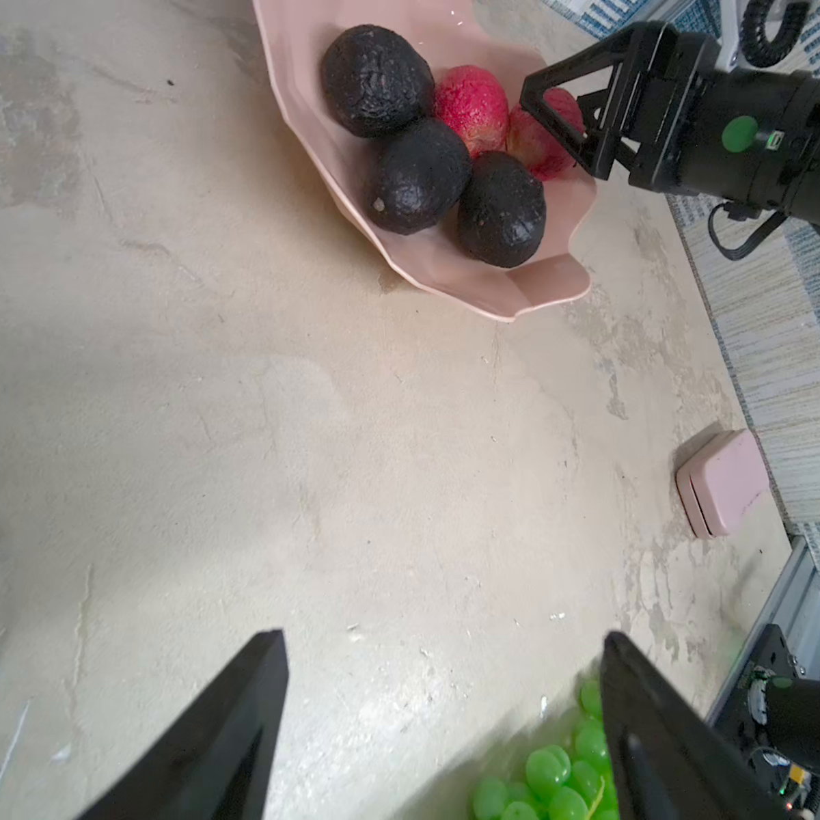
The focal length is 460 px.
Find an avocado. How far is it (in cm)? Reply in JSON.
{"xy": [376, 78], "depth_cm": 24.7}
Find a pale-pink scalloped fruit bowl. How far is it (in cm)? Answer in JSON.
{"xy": [349, 152], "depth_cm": 27.0}
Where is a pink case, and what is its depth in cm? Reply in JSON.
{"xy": [722, 482], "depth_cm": 44.7}
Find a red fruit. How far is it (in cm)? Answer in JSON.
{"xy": [467, 95], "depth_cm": 29.2}
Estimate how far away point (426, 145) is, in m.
0.256
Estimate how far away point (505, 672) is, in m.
0.266
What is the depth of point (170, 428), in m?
0.192
